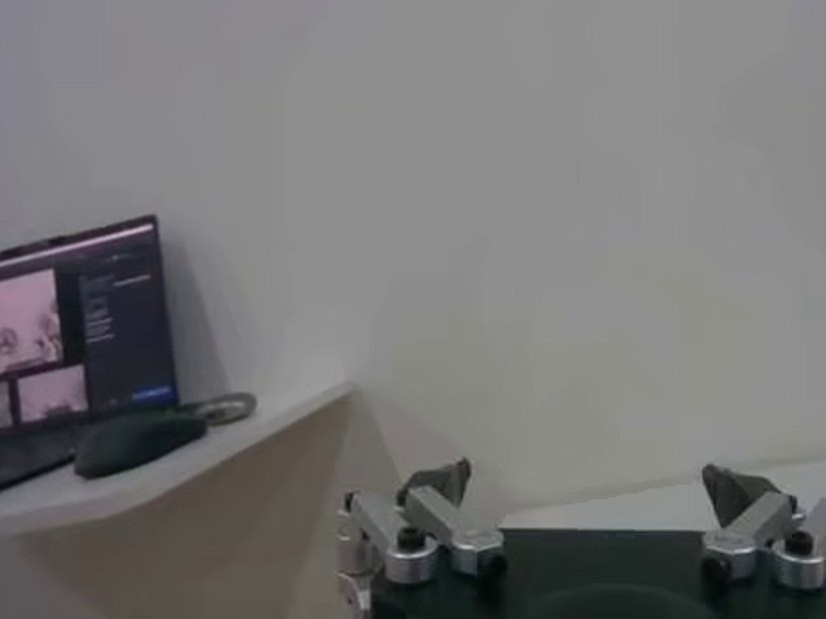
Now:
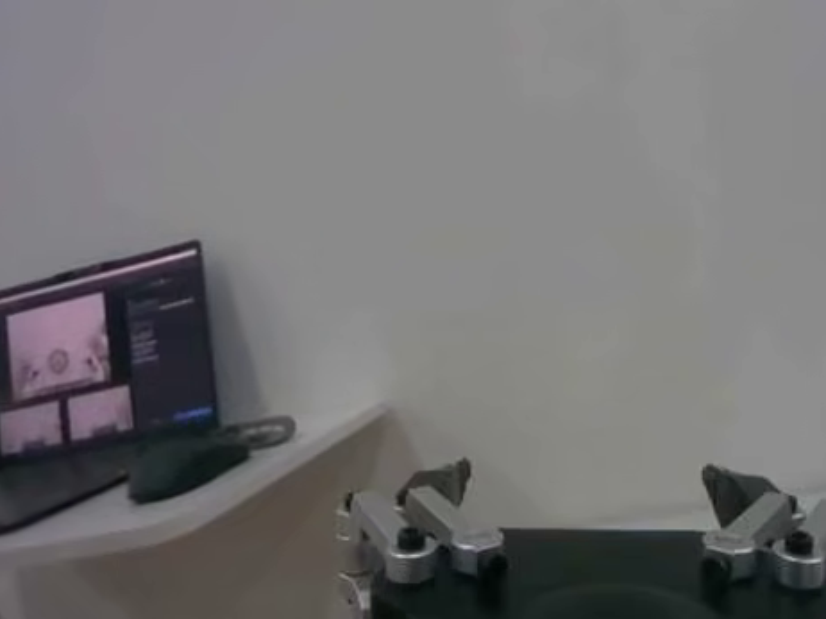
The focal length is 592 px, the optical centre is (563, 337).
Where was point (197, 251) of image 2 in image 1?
[153, 226]
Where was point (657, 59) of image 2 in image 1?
[624, 31]
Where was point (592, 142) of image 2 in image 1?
[559, 114]
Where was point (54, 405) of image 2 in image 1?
[3, 385]
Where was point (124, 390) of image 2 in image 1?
[78, 370]
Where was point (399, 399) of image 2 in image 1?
[365, 377]
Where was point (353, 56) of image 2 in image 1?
[314, 24]
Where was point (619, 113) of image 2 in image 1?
[586, 85]
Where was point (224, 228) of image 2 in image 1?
[182, 202]
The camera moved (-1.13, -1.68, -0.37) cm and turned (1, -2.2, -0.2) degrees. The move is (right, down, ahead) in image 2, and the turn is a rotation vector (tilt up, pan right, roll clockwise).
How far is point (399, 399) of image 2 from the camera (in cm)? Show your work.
In image 1: (365, 377)
Lens distortion: small
Without the rotation = (365, 377) rotated by (-1, 2.2, 0.2) degrees = (390, 386)
Disparity in y = 386 - 399 = -13 px
Pixels from centre = 386 - 337 = 49 px
Depth = (focal length * move down - pixels from centre * move ahead) / disparity = (592 * (-1.68) - 49 * (-0.37)) / (-13) = (-994.56 - (-18.13)) / (-13) = -976.43 / (-13) = 75.1 cm
